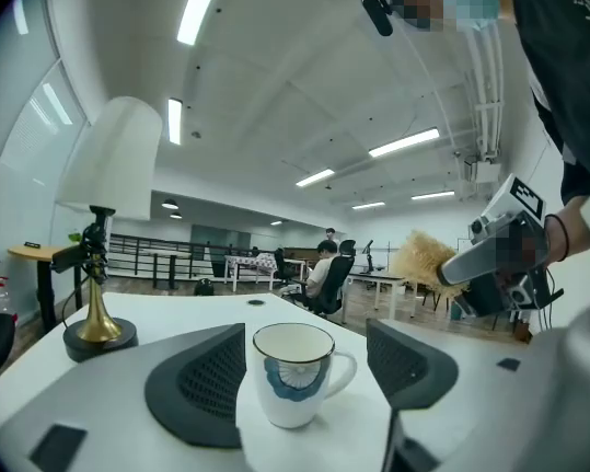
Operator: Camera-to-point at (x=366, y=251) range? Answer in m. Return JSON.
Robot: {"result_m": 2.34}
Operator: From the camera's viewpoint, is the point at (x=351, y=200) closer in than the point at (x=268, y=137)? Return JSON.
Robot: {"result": false}
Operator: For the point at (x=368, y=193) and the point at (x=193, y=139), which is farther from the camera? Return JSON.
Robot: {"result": "point at (x=368, y=193)"}
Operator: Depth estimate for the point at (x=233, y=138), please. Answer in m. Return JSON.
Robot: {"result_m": 3.86}
